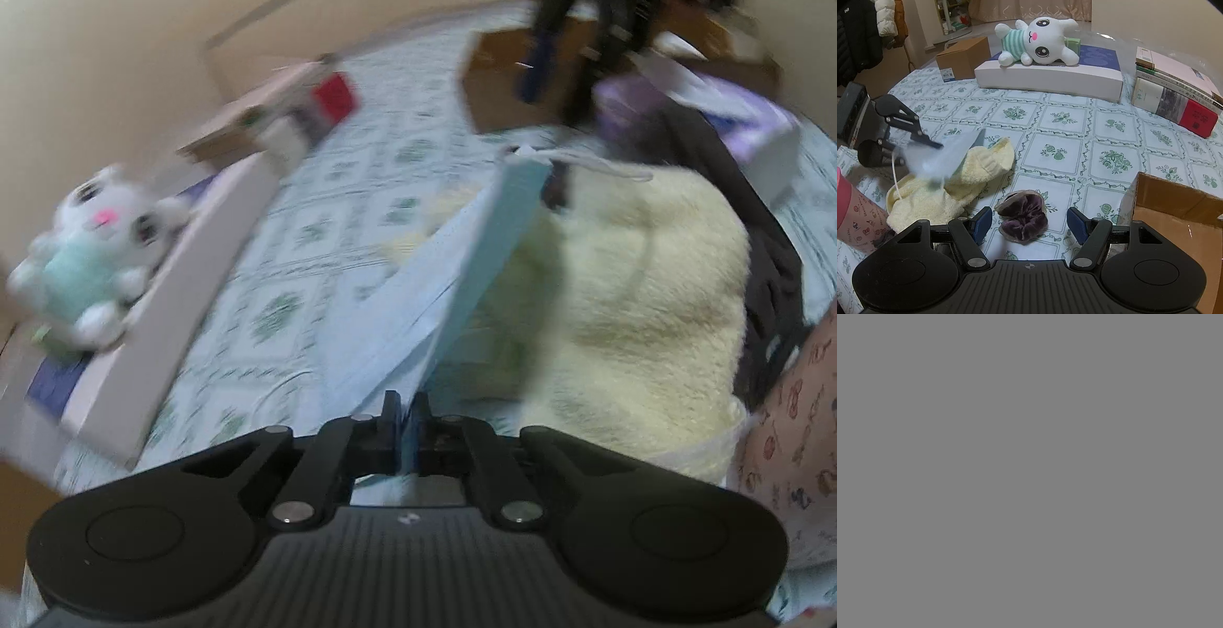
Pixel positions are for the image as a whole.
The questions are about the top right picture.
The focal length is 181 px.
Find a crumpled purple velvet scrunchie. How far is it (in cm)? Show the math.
Position in the image: (1024, 221)
Opposite edges: (1017, 191), (1026, 242)
Apparent span = sqrt((1026 - 1017)^2 + (242 - 191)^2) = 52 px
Physical span ≈ 5.9 cm
Distance from the camera = focal length * physical span / apparent span = 181 * 5.9 / 52 = 20.5 cm
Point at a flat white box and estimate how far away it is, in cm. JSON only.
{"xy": [1049, 77], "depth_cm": 36.3}
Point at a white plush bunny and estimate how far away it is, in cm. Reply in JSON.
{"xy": [1040, 42], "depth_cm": 32.0}
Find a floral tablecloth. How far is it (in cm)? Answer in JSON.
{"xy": [1078, 150], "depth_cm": 27.9}
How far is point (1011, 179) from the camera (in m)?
0.261
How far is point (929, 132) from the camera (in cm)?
35.2
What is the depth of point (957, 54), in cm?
43.3
